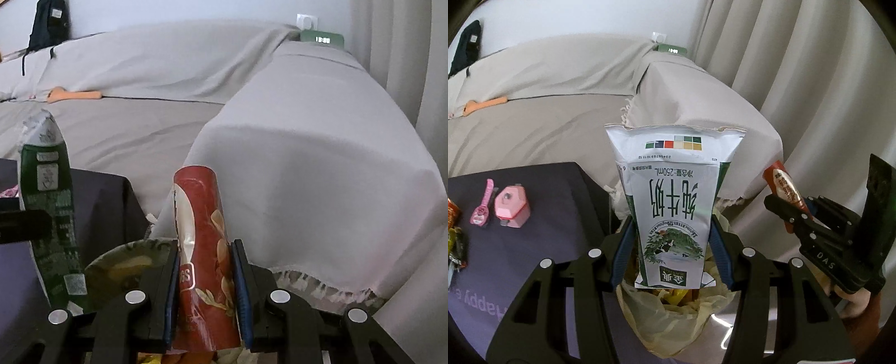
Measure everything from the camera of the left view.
the surface at column 396, row 85 z distance from camera (centimeters): 35.1
the carton at column 51, row 204 z distance from camera (centimeters): 13.3
the red chips tube at column 201, row 229 z distance from camera (centimeters): 9.9
the surface at column 189, row 327 z distance from camera (centimeters): 7.8
